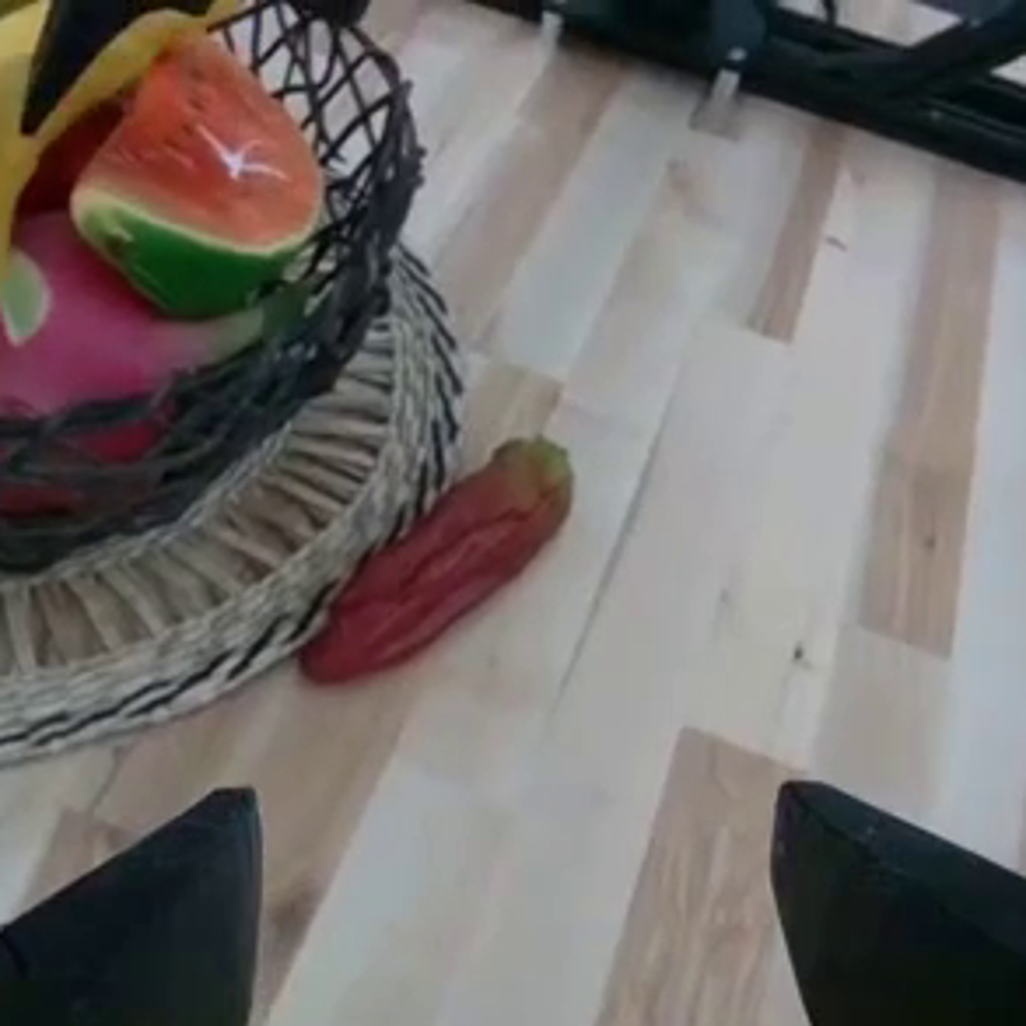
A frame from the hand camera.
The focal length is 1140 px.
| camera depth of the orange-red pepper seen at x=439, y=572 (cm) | 39.4 |
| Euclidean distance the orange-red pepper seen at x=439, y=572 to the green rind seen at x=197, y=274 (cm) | 12.6 |
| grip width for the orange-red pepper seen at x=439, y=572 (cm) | 3.4 |
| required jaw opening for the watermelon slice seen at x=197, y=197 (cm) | 6.5 |
